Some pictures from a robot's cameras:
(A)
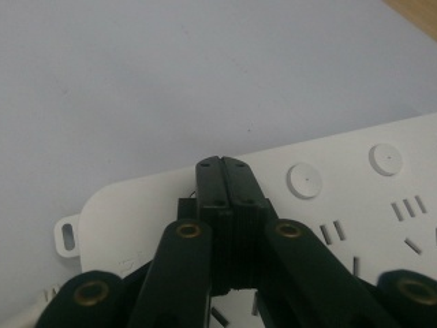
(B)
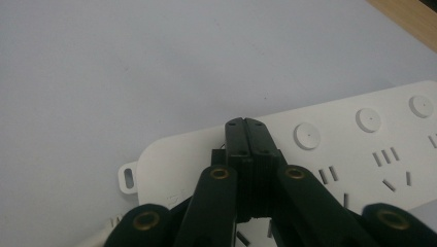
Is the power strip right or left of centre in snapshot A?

right

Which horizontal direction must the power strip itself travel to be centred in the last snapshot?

left

